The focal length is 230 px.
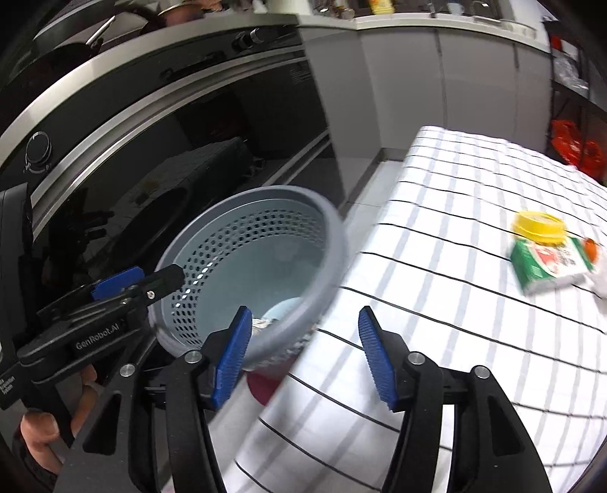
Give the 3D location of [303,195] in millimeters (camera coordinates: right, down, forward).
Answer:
(-2, -82, 297)

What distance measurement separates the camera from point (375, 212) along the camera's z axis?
36.05 inches

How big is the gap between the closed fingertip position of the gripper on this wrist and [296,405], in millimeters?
82

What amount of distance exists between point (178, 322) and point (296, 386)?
0.197m

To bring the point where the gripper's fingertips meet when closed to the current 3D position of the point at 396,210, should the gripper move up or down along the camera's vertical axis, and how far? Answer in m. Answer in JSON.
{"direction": "up", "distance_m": 0.096}

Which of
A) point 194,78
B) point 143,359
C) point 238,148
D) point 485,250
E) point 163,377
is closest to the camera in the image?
point 163,377

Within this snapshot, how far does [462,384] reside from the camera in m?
0.062

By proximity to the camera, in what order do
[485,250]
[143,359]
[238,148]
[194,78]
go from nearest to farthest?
[485,250]
[194,78]
[143,359]
[238,148]

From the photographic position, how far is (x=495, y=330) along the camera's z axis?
141 mm

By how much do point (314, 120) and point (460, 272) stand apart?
597 mm

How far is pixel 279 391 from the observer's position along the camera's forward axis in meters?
0.168

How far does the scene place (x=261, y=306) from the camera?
0.487 meters

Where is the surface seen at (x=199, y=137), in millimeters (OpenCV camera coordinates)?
(-190, -219, 348)

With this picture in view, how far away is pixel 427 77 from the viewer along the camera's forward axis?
0.673m

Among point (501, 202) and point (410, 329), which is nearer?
point (410, 329)

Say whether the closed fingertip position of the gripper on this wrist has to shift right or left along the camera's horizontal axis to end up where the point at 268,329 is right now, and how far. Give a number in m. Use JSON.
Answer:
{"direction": "left", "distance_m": 0.032}

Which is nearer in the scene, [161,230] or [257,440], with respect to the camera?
[257,440]

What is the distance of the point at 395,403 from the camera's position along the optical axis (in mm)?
61

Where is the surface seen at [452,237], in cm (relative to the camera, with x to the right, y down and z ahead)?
(15.8, -2.3, 21.5)

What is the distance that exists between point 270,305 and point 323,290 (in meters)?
0.322

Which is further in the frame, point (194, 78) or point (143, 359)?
point (143, 359)

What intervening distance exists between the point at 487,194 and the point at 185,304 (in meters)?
0.466

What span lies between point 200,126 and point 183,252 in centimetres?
22.9

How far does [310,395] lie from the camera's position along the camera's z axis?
0.159 metres

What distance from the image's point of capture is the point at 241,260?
0.415 metres

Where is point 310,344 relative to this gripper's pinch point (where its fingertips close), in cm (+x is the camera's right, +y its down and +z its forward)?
(0.3, 3.7, 6.0)

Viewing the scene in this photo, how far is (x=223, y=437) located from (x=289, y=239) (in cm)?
57.2
